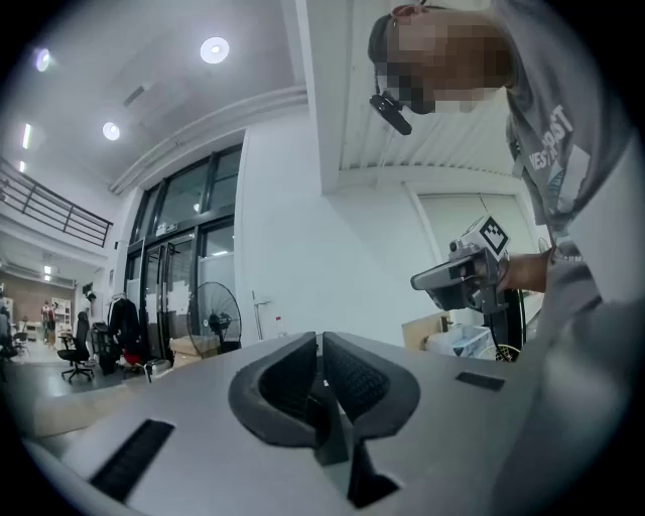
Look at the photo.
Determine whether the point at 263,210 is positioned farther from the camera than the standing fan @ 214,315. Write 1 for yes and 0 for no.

1

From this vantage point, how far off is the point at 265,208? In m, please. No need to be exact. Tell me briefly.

About 1.8 m.

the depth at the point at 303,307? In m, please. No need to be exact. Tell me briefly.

Approximately 1.5 m.

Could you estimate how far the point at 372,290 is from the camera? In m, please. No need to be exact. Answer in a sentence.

It's about 1.5 m away.

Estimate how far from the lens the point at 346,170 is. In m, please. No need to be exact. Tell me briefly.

1.8 m from the camera.

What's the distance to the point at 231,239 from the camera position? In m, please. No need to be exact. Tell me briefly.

Looks like 2.1 m.

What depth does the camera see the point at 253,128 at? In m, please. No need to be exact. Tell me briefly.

Roughly 2.3 m from the viewpoint.

